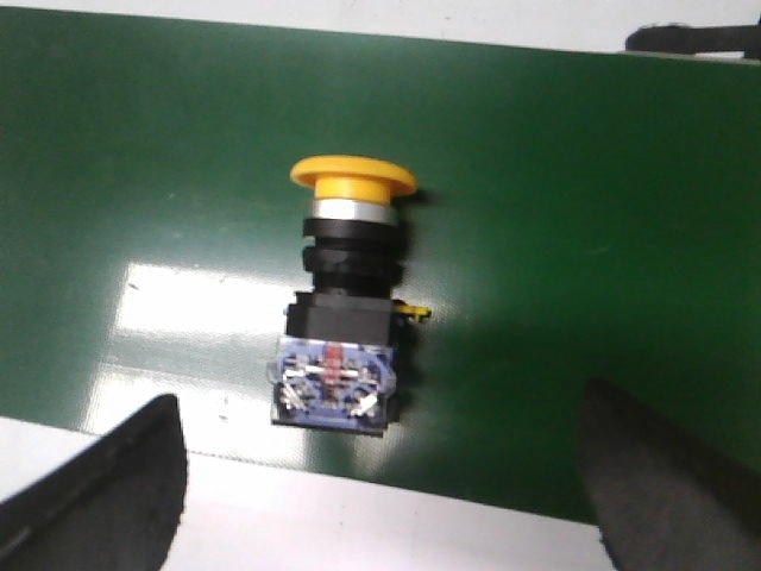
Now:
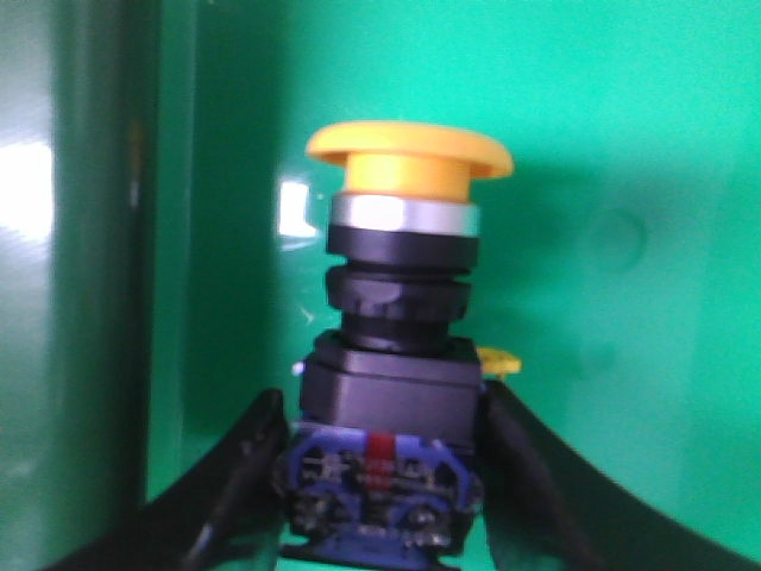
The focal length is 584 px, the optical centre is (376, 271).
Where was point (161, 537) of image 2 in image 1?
on the gripper
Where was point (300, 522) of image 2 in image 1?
on the gripper
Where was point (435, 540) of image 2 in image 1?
moved
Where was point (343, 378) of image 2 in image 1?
moved
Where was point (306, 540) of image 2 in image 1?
on the gripper
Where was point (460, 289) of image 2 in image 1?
moved
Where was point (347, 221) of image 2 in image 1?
moved
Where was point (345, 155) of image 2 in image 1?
moved
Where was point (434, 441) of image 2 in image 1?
moved
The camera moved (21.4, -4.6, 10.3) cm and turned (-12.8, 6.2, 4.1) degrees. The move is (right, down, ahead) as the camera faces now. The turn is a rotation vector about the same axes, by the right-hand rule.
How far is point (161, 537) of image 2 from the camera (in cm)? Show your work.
In image 1: it moves with the camera, so can't triangulate
Estimated depth ≈ 6.8 cm
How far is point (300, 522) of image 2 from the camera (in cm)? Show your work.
In image 1: it moves with the camera, so can't triangulate
Estimated depth ≈ 7.1 cm
